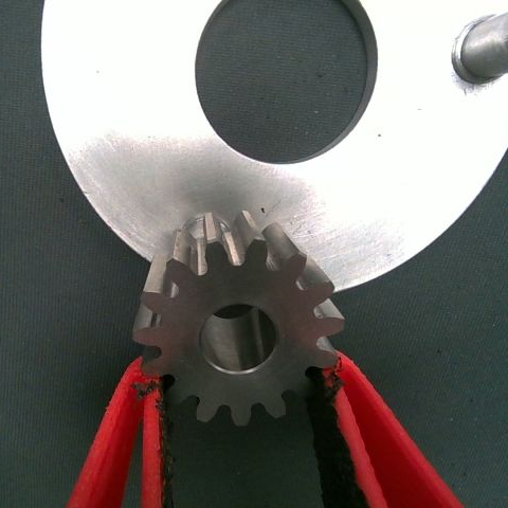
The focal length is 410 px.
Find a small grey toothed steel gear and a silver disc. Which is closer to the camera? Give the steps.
Small grey toothed steel gear: pixel (264, 288), depth ≈ 7.5 cm
Silver disc: pixel (362, 205), depth ≈ 12.2 cm
Comparison: 7.5 < 12.2
Answer: small grey toothed steel gear
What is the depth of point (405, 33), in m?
0.107
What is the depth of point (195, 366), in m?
0.080
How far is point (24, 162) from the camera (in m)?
0.124
